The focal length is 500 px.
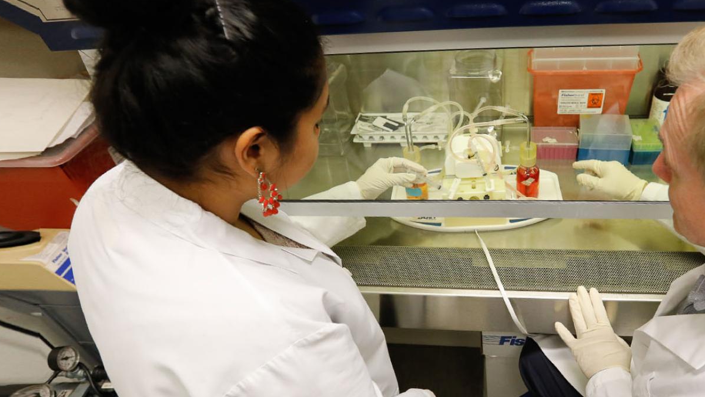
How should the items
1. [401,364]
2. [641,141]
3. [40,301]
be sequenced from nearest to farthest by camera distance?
[641,141]
[40,301]
[401,364]

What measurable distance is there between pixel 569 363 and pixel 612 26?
83cm

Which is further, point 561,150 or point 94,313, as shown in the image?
point 561,150

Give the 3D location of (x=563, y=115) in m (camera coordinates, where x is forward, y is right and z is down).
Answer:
(1.30, 0.57, -0.22)

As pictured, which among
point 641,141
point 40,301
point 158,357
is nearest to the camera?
point 158,357

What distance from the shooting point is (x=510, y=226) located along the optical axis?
131cm

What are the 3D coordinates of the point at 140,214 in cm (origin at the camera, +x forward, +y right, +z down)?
(81, -33, 2)

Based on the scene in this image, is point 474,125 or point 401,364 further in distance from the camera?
point 401,364

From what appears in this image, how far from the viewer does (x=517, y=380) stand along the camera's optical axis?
1.48 m

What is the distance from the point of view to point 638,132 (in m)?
1.23

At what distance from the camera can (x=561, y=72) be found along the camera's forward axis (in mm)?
1209

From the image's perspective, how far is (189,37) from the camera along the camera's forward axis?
60cm

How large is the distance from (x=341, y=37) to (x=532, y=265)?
2.36 feet

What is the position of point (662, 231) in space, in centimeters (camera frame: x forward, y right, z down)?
(124, 81, 9)

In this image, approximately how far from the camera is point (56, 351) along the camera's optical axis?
5.06ft

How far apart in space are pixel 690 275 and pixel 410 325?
0.66m

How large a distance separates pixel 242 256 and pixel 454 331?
1.55 meters

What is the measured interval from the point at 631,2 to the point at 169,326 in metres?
0.93

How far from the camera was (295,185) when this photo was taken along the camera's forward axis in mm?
1354

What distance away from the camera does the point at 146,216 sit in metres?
0.80

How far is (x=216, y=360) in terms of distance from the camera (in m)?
0.69

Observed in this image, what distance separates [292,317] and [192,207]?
0.77ft

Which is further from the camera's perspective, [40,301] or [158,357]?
[40,301]
